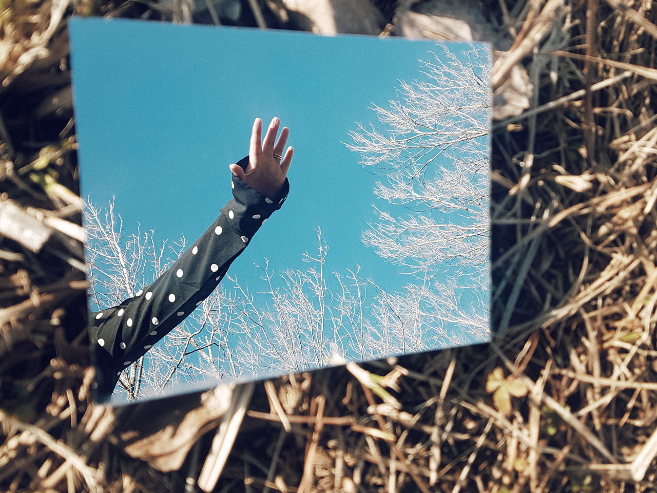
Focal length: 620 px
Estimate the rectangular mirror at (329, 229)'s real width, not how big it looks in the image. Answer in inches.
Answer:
7.9 in
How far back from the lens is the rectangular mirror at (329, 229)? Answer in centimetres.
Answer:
32.0 cm
